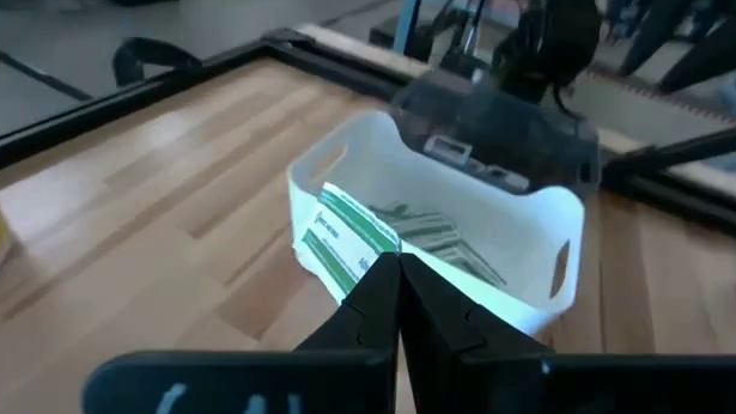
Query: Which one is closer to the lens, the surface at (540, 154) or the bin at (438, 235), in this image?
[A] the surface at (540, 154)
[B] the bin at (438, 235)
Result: [B]
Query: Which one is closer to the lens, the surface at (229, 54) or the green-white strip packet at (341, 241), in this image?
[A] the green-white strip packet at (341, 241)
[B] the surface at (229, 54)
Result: [A]
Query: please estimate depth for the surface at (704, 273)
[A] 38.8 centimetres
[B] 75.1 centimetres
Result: [A]
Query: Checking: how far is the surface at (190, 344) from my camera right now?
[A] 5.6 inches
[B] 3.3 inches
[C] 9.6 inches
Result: [C]
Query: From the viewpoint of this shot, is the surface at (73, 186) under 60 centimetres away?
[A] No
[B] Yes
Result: [B]
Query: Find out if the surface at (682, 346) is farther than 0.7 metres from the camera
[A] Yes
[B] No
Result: [B]
